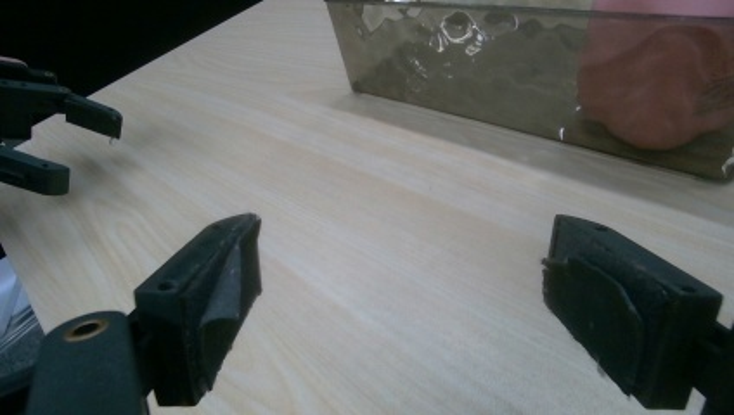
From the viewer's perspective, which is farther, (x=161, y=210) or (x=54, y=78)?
(x=54, y=78)

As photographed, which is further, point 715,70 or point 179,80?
point 179,80

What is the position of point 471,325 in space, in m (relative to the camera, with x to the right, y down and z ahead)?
(0.045, 0.051, 0.161)

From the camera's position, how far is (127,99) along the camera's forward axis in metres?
0.43

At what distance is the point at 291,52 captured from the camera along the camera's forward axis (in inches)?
16.37

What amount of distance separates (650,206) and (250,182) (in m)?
0.24

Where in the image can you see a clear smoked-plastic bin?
[485, 59]

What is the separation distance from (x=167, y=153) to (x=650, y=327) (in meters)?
0.35

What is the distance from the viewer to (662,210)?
0.18 m

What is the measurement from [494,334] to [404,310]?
4.0 cm

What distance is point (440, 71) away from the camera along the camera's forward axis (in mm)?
242

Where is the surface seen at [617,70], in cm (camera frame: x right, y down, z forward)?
(11.6, -6.4, 17.3)

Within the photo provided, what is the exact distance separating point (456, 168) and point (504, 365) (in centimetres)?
11.9

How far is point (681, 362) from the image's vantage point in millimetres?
65

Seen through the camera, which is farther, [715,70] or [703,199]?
[703,199]

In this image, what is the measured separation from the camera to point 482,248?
0.19 m

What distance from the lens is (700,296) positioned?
0.201 ft

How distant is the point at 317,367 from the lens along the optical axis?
0.16m
